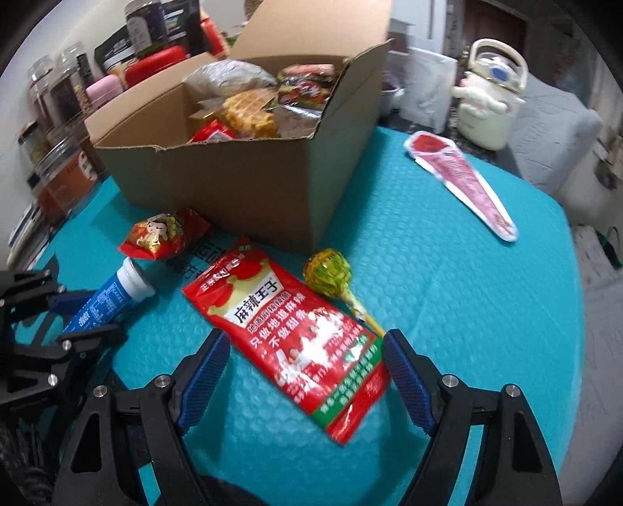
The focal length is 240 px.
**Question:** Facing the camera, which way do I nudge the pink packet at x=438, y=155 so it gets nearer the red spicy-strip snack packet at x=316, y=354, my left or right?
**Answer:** right

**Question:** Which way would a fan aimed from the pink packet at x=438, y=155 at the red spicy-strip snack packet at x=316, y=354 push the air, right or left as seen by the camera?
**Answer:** left

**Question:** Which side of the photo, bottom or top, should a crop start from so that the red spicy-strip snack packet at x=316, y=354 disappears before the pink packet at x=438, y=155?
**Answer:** bottom

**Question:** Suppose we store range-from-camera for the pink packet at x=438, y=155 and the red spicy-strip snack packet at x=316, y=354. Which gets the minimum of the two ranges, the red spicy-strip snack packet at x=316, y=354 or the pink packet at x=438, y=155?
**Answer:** the red spicy-strip snack packet

